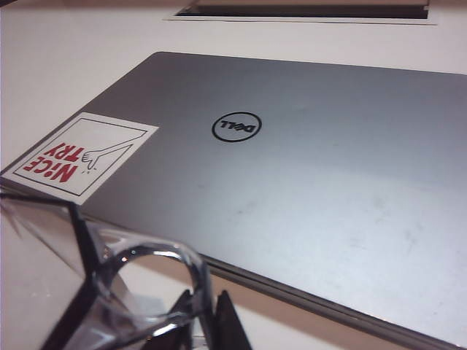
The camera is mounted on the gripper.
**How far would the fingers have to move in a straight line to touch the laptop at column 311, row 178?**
134 millimeters.

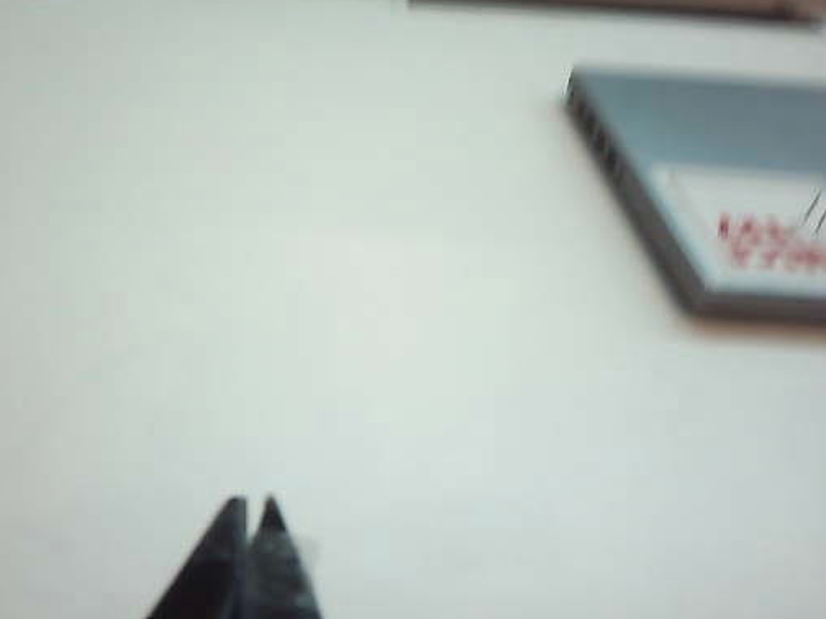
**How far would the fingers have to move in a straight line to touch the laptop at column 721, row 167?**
377 millimeters.

